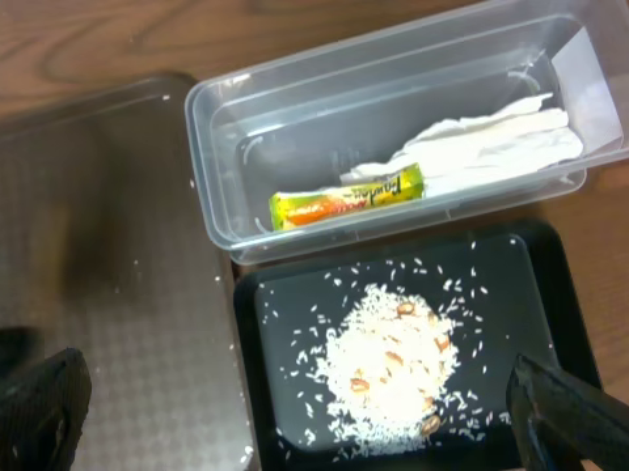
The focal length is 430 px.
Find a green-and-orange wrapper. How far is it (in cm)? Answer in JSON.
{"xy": [298, 208], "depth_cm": 37.1}
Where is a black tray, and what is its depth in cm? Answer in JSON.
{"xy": [533, 326], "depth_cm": 35.8}
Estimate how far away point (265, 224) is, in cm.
40.2
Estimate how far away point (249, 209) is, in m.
0.40
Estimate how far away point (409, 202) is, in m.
0.35
